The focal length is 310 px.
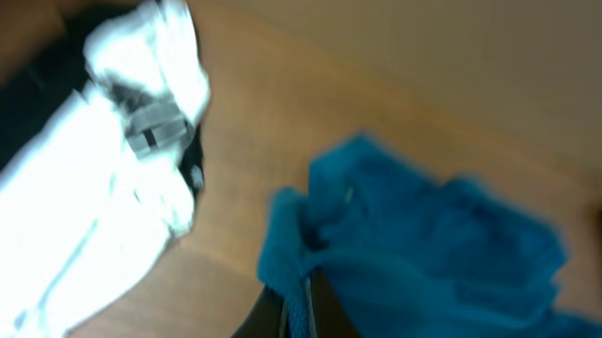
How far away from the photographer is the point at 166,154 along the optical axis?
1.286 ft

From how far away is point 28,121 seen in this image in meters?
0.384

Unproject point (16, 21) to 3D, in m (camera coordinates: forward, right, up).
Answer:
(0.445, -0.419, 0.219)

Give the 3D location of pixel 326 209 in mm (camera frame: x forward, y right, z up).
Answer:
(433, 35, -56)

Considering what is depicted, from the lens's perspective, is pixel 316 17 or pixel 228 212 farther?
pixel 316 17

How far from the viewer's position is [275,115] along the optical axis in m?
0.480

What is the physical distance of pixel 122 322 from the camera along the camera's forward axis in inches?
13.42

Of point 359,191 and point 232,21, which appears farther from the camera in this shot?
point 232,21

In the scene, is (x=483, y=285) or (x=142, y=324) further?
(x=483, y=285)

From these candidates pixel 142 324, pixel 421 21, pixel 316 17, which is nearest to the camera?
pixel 142 324

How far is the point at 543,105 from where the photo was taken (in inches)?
18.07

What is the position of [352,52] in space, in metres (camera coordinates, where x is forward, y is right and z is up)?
(0.498, 0.082, 0.193)

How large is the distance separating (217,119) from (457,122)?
0.422 metres

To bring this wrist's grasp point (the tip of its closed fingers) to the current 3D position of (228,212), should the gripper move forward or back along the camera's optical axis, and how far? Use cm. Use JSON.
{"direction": "forward", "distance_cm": 31.5}

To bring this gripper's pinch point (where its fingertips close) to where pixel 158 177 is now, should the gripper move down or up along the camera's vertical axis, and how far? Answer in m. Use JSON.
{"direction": "up", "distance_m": 0.024}

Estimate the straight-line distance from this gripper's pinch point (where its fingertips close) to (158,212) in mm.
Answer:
327

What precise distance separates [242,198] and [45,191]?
22.6cm

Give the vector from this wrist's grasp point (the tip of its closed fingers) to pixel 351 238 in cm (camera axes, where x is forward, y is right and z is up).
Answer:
(32.0, 6.8, -5.9)

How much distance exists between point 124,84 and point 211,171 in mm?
159

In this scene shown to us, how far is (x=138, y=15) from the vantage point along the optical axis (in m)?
0.473

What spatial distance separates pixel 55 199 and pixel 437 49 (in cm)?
52.8

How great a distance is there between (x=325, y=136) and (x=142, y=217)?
11.08 inches

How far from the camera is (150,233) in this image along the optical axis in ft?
1.185

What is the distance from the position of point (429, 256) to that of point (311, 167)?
0.208m

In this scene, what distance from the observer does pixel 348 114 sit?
0.511m

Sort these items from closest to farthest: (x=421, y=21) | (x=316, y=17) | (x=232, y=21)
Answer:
(x=421, y=21) < (x=316, y=17) < (x=232, y=21)

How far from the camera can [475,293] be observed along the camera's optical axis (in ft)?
1.351
